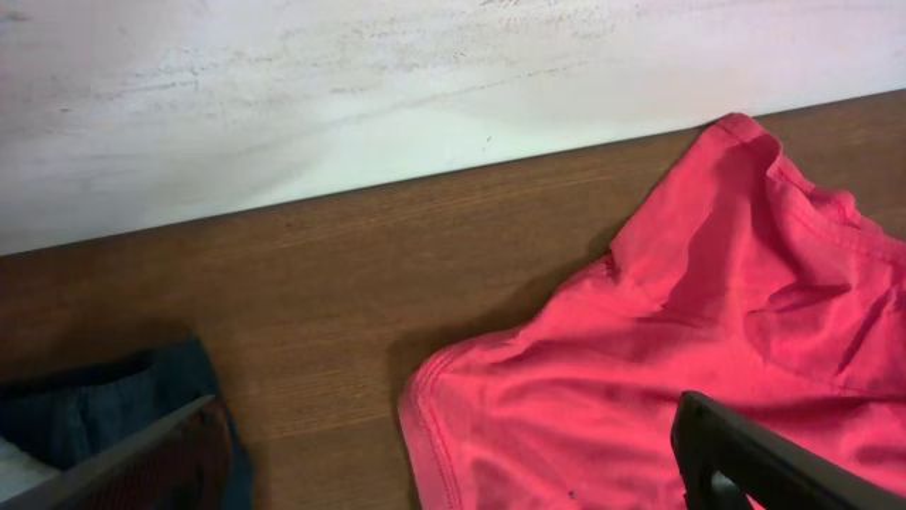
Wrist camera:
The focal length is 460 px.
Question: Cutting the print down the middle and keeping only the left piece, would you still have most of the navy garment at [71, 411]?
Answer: yes

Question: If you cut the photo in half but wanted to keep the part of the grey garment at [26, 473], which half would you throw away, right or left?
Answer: right

